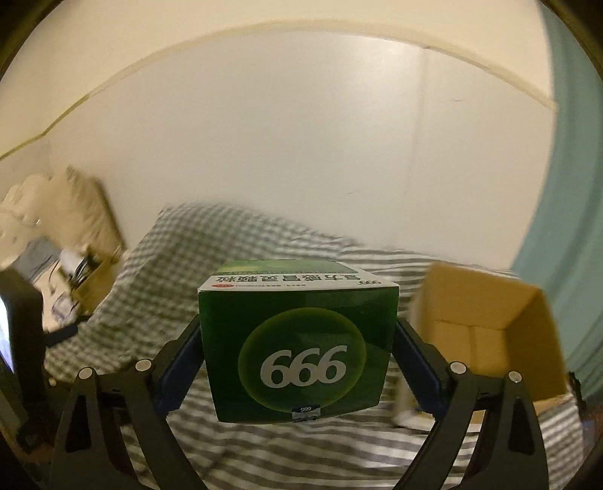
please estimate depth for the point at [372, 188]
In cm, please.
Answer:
Approx. 39.9cm.
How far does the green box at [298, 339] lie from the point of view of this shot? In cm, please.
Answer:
Approx. 8.7cm.
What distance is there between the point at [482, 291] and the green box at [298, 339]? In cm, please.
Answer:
Approx. 31.8cm.
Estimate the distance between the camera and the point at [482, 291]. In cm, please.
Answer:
Approx. 25.6cm.
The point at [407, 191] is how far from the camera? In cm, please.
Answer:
Approx. 38.5cm.
